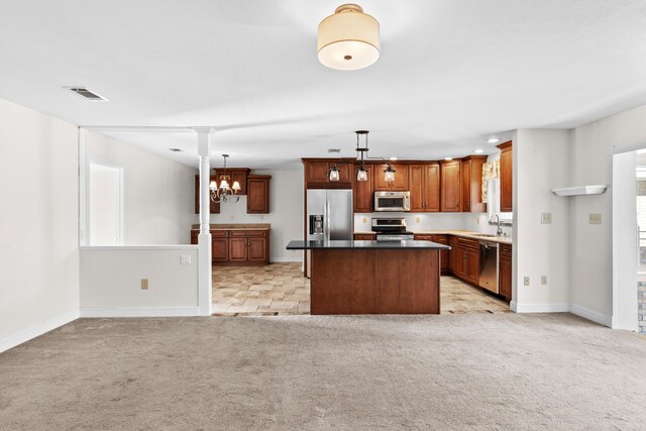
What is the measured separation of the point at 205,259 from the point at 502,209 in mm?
4335

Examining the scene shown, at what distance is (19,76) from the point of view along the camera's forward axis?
2922 mm

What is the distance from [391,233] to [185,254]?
4137 millimetres

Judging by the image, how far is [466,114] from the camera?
4105 millimetres

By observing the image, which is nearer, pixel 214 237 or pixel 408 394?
pixel 408 394

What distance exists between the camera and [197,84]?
3.14 metres

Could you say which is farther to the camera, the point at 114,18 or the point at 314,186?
the point at 314,186

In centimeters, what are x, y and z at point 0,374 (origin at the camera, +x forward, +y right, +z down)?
(301, -259, 128)

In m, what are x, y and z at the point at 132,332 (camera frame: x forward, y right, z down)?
(4.07, -2.06, 1.27)

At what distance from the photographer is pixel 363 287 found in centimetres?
477

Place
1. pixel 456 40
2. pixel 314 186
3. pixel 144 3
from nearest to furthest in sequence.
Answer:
pixel 144 3 → pixel 456 40 → pixel 314 186

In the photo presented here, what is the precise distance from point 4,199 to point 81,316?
1.78 meters

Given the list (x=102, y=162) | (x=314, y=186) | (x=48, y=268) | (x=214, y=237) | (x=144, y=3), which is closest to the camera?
(x=144, y=3)

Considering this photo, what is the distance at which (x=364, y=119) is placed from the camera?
4301 millimetres

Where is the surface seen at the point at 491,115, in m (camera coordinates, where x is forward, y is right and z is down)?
(4.16, 1.86, -1.11)

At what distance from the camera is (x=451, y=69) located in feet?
9.15

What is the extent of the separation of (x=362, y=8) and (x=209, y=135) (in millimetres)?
3286

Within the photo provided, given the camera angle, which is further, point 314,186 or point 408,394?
point 314,186

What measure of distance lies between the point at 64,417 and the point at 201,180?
3.07 meters

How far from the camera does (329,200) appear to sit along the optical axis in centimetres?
706

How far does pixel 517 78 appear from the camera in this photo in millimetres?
2977

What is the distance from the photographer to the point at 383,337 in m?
3.88

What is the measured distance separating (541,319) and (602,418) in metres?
2.37
